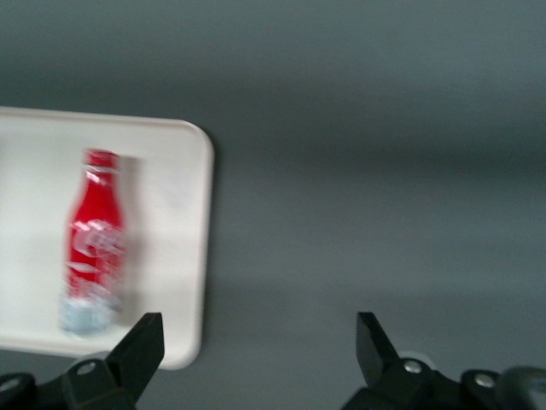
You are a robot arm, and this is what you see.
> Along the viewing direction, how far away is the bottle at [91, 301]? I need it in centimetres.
32.4 centimetres
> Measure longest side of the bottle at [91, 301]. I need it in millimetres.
187 millimetres
